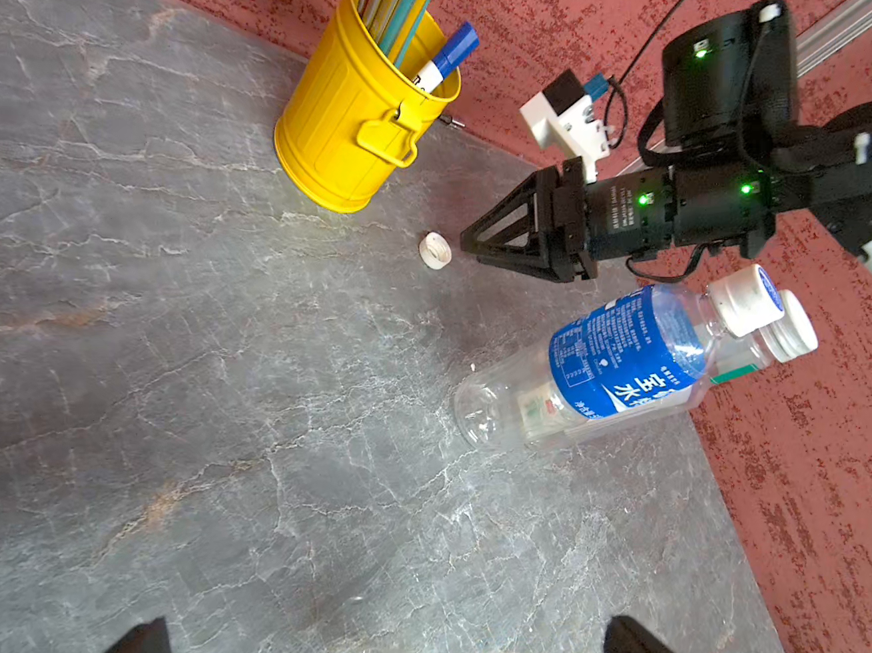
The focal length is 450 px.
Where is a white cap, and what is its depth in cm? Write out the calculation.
Location: (745, 297)
Endpoints: (734, 273), (758, 328)
Size in the image = √((758 − 734)² + (328 − 273)²) = 60 px
Real size ≈ 3.0 cm
Depth = focal length × real size / size in the image = 450 × 3.0 / 60 = 22.5 cm
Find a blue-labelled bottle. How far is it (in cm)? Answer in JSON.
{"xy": [635, 353], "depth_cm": 25.9}
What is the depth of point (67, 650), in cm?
18.6
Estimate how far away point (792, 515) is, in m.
0.638
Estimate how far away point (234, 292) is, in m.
0.288
